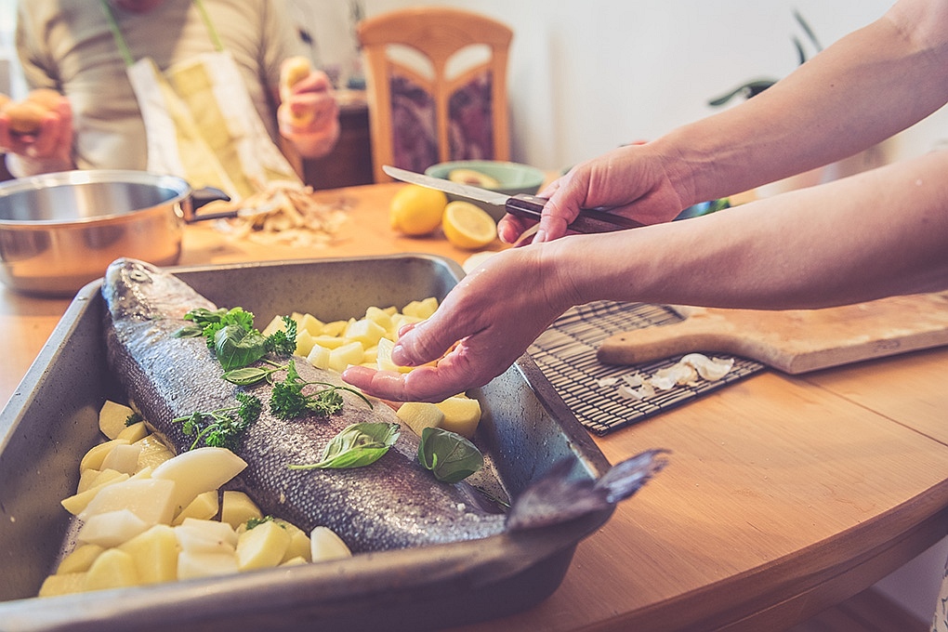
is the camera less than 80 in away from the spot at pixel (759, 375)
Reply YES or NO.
YES
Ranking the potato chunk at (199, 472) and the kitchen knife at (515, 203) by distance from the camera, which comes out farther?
kitchen knife
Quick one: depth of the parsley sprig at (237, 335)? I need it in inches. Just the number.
28.2
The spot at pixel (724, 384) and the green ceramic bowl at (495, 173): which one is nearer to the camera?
spot at pixel (724, 384)
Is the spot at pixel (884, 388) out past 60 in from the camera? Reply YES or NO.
NO
